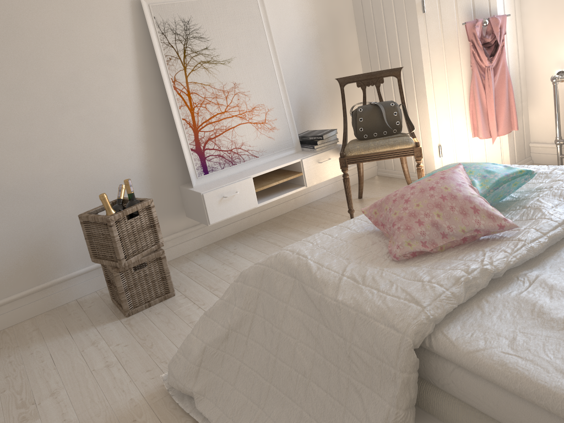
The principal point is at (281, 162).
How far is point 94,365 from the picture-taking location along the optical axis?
2100 millimetres

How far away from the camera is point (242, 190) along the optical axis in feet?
9.79

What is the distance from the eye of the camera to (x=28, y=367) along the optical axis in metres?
2.19

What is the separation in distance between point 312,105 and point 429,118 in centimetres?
85

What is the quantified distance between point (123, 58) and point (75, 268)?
1.24m

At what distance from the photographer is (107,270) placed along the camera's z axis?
8.50 feet

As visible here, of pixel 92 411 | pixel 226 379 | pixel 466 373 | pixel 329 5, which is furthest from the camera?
pixel 329 5

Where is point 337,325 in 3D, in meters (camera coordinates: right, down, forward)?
(0.15, 0.43, 1.27)

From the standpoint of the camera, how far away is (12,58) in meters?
2.53

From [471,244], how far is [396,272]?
281mm

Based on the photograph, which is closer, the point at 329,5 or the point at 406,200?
the point at 406,200

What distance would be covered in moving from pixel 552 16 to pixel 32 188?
3.41 metres

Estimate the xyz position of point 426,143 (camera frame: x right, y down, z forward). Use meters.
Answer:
(1.07, -0.14, 3.59)

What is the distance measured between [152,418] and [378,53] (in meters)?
2.93

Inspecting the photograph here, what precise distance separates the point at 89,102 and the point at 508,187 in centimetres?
220

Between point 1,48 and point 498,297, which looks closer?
point 498,297

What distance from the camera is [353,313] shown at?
1232 millimetres

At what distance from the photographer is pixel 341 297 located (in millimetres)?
1303

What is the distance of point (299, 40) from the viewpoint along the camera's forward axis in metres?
3.54

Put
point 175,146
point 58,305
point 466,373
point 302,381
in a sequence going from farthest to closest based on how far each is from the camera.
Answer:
point 175,146
point 58,305
point 302,381
point 466,373

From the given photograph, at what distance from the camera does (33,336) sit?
8.07 ft

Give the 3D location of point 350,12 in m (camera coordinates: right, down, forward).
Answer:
(0.54, -1.17, 3.80)

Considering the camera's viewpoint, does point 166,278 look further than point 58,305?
No
